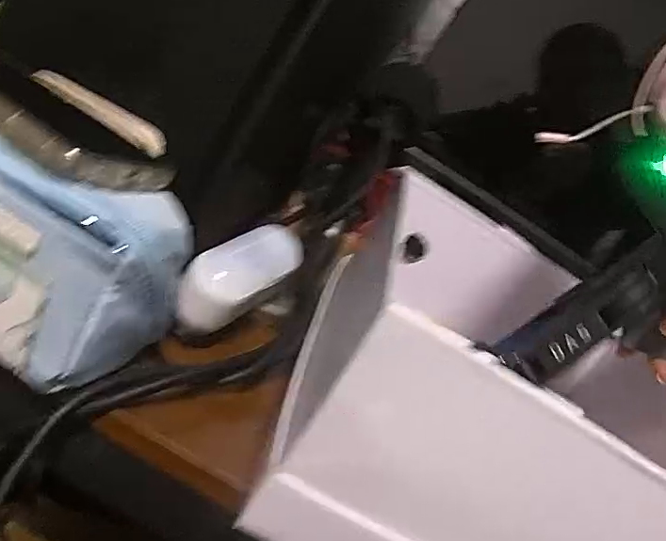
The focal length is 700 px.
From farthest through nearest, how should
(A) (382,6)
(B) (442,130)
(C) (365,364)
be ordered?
1. (B) (442,130)
2. (A) (382,6)
3. (C) (365,364)

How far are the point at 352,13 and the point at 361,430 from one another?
286mm

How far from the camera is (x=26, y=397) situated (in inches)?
11.41

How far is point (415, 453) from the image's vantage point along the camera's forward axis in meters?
0.247

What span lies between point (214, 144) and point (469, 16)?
1.188ft

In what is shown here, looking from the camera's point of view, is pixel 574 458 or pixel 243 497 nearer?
pixel 574 458

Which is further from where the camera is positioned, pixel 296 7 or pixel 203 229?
pixel 203 229

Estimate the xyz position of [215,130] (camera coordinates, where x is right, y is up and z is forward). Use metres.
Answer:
(-0.066, 0.081, 0.390)

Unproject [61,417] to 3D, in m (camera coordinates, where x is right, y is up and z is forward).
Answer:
(-0.117, -0.058, 0.280)

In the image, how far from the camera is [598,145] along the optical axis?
652mm

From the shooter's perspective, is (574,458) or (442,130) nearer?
(574,458)

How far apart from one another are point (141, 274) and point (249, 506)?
0.335ft

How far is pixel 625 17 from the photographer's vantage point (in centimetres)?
61.7

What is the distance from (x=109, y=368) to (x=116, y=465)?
44 millimetres

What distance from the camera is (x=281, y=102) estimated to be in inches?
16.18

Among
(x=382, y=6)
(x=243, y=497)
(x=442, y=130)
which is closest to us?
(x=243, y=497)

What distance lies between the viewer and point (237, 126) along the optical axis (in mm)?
389

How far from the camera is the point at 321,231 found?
479 millimetres

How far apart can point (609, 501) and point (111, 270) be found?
0.213 m

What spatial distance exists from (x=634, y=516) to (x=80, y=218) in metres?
0.246

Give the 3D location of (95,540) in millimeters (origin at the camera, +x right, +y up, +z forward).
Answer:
(-248, -266, 651)

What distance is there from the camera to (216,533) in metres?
0.282

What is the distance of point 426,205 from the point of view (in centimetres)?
50.9
